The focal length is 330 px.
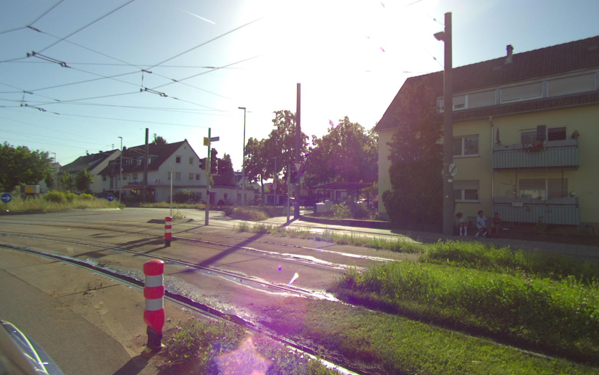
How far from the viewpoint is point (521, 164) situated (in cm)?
1755

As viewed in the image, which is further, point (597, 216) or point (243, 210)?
point (243, 210)

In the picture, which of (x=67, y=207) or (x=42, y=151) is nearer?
(x=67, y=207)

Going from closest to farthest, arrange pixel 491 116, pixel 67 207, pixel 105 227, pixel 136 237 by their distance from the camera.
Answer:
pixel 136 237, pixel 105 227, pixel 491 116, pixel 67 207

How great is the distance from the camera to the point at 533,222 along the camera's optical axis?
17.2 meters

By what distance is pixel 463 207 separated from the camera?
20.6m

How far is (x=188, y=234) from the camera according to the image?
12.0 meters

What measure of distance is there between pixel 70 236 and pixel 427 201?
50.8ft

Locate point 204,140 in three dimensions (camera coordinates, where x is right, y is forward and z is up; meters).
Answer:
(-4.44, 15.42, 2.13)

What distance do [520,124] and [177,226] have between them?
62.6 feet

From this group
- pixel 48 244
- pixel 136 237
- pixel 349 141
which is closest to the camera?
pixel 48 244

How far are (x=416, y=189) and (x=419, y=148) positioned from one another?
2183 mm

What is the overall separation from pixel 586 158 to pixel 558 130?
1892 millimetres

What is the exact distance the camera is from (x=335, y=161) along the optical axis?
153ft

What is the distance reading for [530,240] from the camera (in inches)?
531

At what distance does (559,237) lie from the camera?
42.4 feet

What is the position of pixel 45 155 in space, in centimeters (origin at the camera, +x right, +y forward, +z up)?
(-5332, 6886, 649)

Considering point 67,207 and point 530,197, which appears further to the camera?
point 67,207

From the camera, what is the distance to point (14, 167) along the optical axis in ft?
212

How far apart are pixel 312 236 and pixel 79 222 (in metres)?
12.6

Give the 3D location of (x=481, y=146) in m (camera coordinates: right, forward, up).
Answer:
(10.98, 20.12, 2.43)

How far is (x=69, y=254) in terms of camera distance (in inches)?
309

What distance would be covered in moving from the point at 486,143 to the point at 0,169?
92326mm
